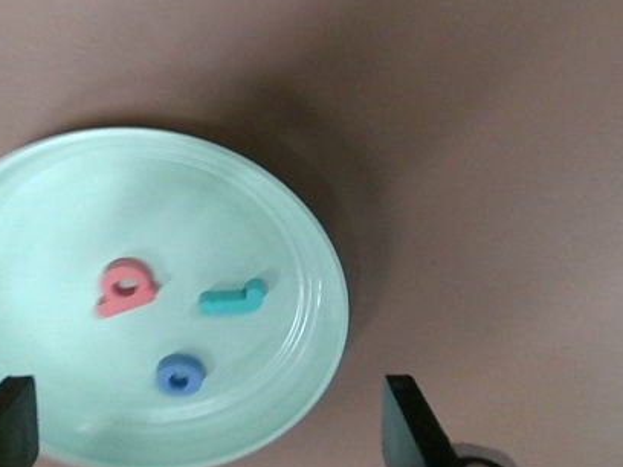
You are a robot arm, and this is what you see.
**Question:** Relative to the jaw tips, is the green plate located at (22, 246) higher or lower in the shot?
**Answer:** higher

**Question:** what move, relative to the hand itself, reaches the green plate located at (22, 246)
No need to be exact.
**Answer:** 0.10 meters to the left, 0.01 meters up, 0.12 meters forward

